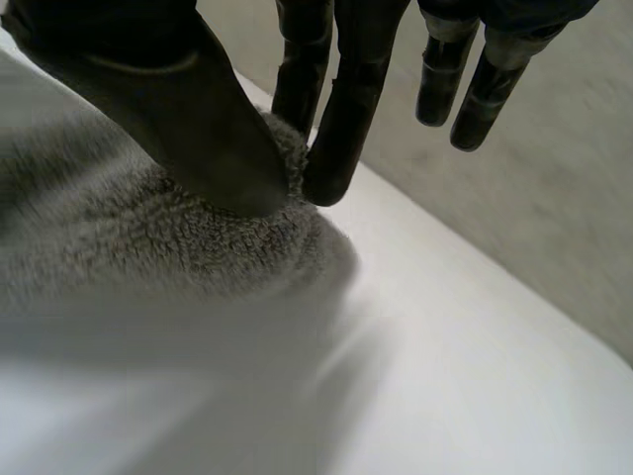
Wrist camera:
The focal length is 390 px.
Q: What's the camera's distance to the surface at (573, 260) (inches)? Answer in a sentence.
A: From where the picture was taken, the surface at (573, 260) is about 23.4 inches away.
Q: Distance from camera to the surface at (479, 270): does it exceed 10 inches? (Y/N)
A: Y
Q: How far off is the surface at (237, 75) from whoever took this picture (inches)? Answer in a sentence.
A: Seen from the camera, the surface at (237, 75) lies at a depth of 32.1 inches.
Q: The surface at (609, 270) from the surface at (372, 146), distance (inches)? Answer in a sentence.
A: Taking depth into account, the surface at (609, 270) and the surface at (372, 146) are 16.5 inches apart.
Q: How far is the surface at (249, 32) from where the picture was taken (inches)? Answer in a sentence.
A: The range from the camera to the surface at (249, 32) is 31.4 inches.
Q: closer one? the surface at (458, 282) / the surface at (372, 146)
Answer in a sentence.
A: The nearer to the camera, of the surface at (458, 282) and the surface at (372, 146), is the surface at (458, 282).
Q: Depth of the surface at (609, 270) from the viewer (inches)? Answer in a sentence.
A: From where the picture was taken, the surface at (609, 270) is about 22.5 inches away.
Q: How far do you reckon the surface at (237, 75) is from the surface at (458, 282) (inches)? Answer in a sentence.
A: In the real scene, the surface at (237, 75) and the surface at (458, 282) are separated by 23.8 inches, point to point.
